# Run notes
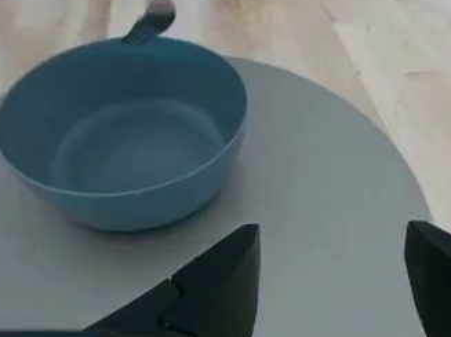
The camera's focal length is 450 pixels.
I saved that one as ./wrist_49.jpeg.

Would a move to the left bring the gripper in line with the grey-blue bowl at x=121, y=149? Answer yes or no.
yes

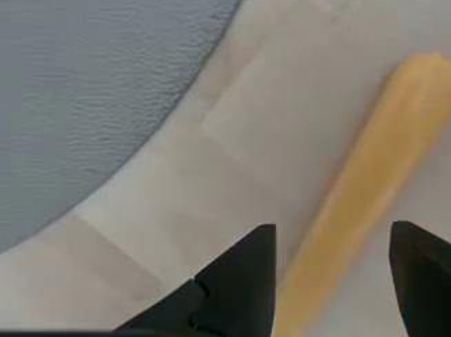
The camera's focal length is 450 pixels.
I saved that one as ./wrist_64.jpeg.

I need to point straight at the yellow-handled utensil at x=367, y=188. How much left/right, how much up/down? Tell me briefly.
Adjust 12 millimeters right and 5 millimeters up.

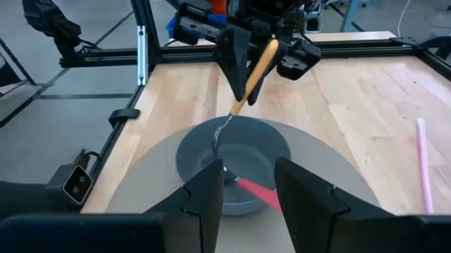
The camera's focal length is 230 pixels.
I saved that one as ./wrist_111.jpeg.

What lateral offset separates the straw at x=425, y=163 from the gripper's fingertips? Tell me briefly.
315 millimeters right, approximately.

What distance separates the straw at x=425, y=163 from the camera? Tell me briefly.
I'd estimate 369 millimeters.

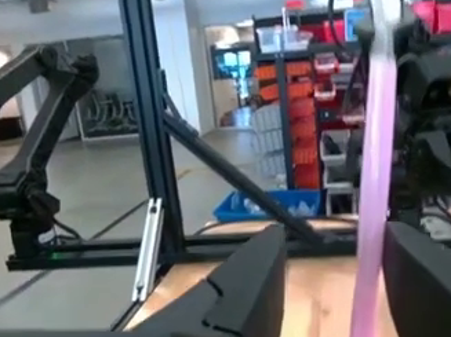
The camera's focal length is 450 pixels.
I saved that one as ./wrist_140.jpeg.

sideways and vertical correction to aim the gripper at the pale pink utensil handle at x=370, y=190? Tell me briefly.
11 millimeters right and 7 millimeters up in the gripper frame.

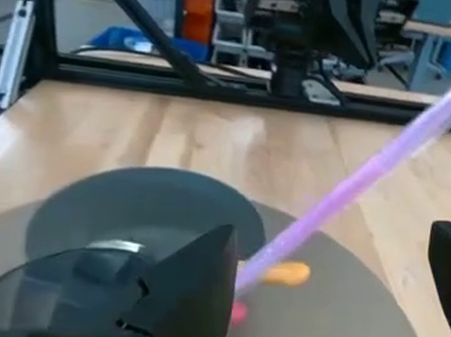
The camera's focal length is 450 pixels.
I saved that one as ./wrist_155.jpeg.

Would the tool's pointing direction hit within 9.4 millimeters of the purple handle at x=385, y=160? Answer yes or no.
no

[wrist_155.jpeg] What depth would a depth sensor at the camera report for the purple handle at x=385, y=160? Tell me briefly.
About 147 millimeters.

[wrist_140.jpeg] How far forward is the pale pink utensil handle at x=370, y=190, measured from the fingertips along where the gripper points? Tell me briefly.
13 millimeters more.

